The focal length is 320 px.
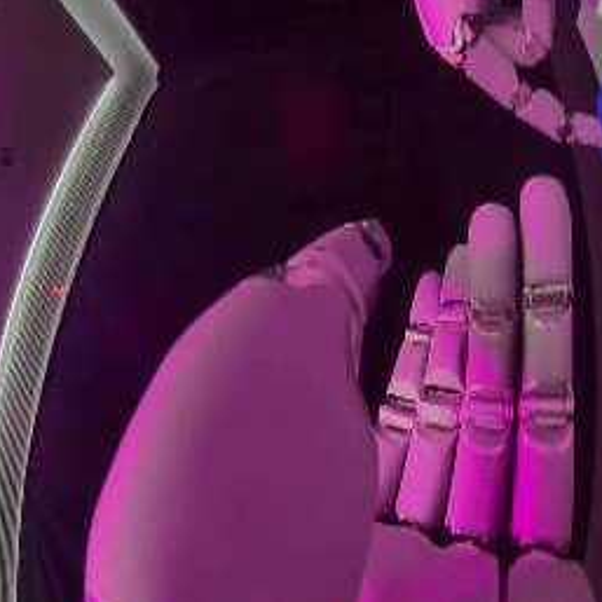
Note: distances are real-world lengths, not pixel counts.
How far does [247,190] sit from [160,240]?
35.4 cm

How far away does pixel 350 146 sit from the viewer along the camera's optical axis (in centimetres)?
84.0

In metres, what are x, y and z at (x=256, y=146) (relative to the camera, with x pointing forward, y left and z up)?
(0.998, 0.148, 0.404)

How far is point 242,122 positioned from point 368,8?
0.61 meters

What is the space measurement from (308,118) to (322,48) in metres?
0.31

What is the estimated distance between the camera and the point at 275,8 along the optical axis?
4.118 feet

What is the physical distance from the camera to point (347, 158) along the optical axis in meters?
0.83

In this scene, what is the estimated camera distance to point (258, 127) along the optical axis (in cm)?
102.6

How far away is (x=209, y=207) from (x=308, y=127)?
36.7cm

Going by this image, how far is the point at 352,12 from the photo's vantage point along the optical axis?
105.8cm

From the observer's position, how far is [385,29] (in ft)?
3.12

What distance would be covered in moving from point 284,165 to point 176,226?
1.338 feet

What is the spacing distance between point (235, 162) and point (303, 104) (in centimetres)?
26.8

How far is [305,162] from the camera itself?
88.7 centimetres

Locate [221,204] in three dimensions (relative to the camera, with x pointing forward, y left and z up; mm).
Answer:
(977, 251, 243)

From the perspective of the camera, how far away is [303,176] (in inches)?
34.39

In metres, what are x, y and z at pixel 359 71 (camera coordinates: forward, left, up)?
(0.925, -0.177, 0.597)

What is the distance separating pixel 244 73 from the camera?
46.75 inches
